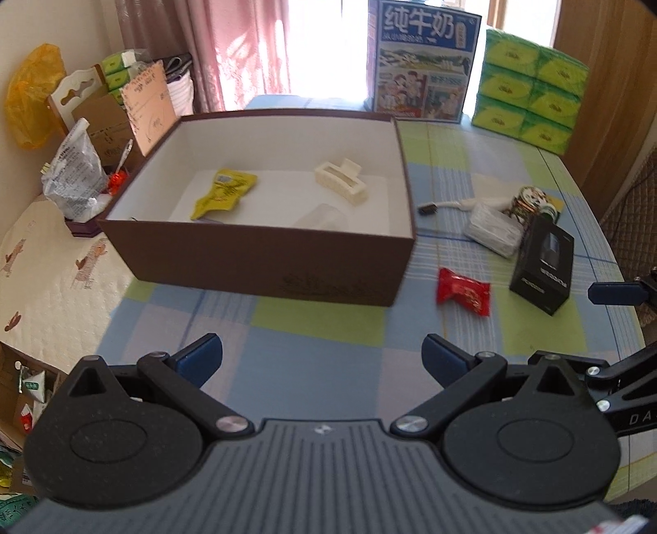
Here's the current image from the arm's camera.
**How much extra depth does the cream hair clip @ 341,181 have over the worktop @ 312,329 in mm? Reply in plain English.**
The cream hair clip @ 341,181 sits 113 millimeters further back.

**What's the additional depth of the flat yellow packet @ 225,192 compared with the big brown box @ 263,263 in mm? Reply in plain English.**
By about 145 millimeters.

**the point at 375,202 vs the point at 532,146, which is further away
Reply in plain English.**
Farther: the point at 532,146

**Let me know the depth of the point at 405,318. Measure in mm. Reply in plain English.**
334 millimeters or so.

**Checking: how far is the point at 296,90 from my camera right now in mm? Reply in plain English.**
1468 millimeters.

**From the big brown box @ 263,263, how far is the point at 310,182 in mm? Reply in plain English.**
Straight line: 219 millimeters.

